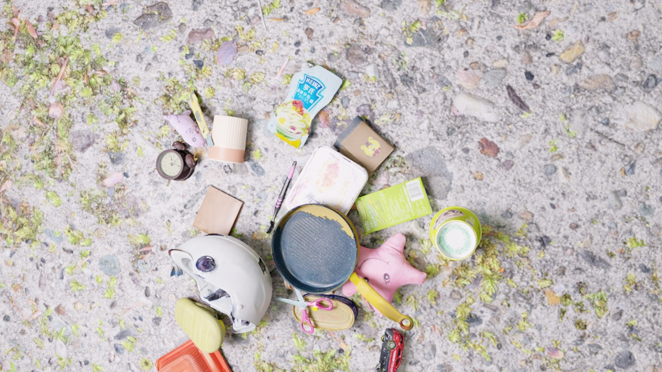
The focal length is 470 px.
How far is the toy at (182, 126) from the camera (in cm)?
115.0
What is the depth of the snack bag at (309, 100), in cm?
109.2
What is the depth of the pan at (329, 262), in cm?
100.2
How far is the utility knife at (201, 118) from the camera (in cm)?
113.5
